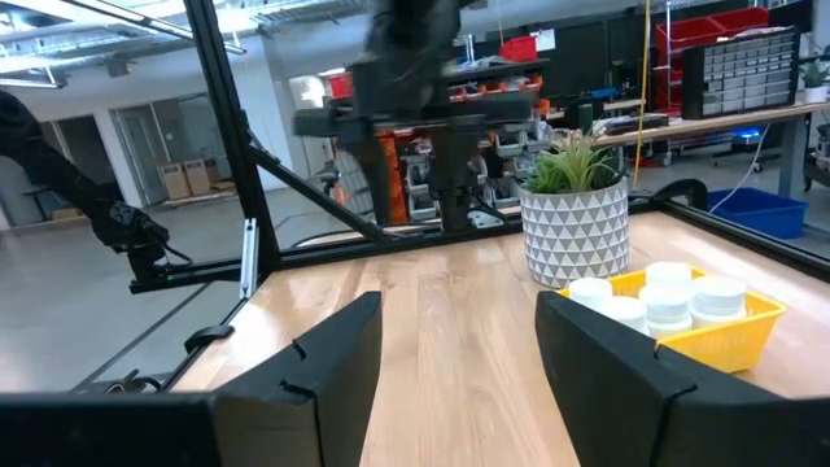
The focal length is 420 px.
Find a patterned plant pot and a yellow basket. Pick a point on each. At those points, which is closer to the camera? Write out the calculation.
Patterned plant pot: pixel (575, 225), depth ≈ 49.8 cm
Yellow basket: pixel (724, 345), depth ≈ 31.9 cm
Comparison: 31.9 < 49.8
Closer: yellow basket
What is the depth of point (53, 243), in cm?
513.5
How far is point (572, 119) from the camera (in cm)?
331.3
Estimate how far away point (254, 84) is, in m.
4.895
